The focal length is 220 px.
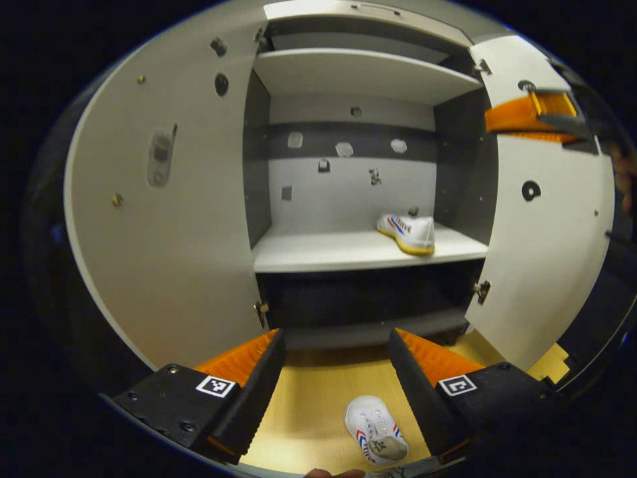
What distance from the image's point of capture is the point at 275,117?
1.625 ft

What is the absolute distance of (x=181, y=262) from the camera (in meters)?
0.162

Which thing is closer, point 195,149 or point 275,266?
point 195,149

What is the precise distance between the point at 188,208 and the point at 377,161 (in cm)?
52.7

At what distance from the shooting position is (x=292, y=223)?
0.622 meters

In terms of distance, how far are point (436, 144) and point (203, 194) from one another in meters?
0.663

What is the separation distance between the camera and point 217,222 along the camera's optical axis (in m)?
0.241

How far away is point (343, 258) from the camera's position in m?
0.381

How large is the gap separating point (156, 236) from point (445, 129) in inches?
28.30

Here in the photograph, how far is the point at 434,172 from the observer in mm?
575

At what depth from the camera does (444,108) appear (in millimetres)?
450

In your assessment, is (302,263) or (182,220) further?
(302,263)

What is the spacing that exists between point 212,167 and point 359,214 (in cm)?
47.5

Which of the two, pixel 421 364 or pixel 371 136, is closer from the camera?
pixel 421 364

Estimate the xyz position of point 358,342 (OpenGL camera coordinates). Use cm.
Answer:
(7.6, -23.2, -37.0)

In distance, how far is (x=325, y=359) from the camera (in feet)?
1.335

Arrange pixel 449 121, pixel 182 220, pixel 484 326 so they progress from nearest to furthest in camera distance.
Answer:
pixel 182 220
pixel 484 326
pixel 449 121

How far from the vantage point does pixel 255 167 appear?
0.426 m

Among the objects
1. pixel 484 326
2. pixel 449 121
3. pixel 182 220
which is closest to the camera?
pixel 182 220

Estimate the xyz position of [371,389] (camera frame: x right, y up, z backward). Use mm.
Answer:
(97, -337, -310)

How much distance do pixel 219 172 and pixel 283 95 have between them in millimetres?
429

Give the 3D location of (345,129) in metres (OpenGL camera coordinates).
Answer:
(0.068, 0.342, -0.512)

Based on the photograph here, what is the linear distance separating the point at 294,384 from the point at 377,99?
0.841m
